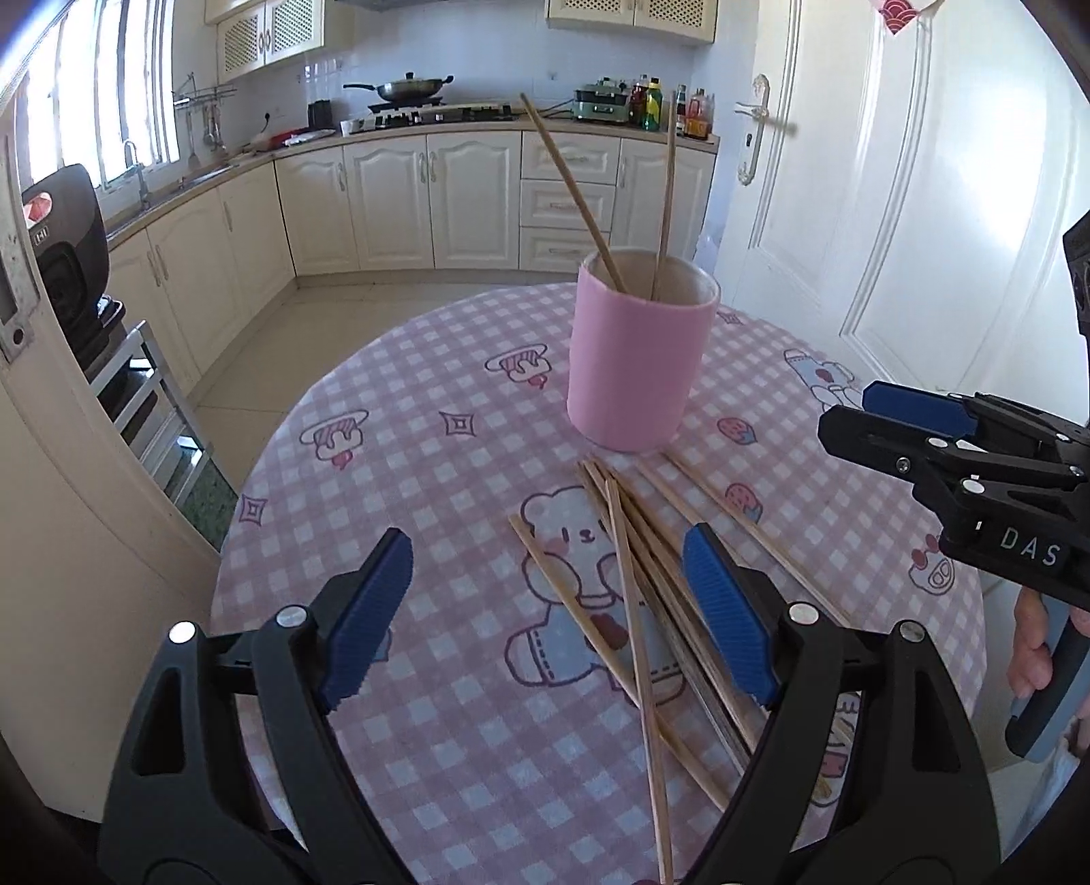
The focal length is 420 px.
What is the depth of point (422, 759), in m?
0.133
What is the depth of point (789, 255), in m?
0.623
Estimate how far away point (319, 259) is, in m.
1.806
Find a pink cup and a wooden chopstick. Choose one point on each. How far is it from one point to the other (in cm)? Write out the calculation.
Pink cup: at (637, 351), depth ≈ 21.7 cm
Wooden chopstick: at (687, 757), depth ≈ 13.6 cm
Difference across the image ≈ 18.8 cm
Depth difference = 21.7 − 13.6 = 8.1 cm
Total distance = √(difference across the image² + depth difference²) = √(18.8² + 8.1²) = 20.5 cm
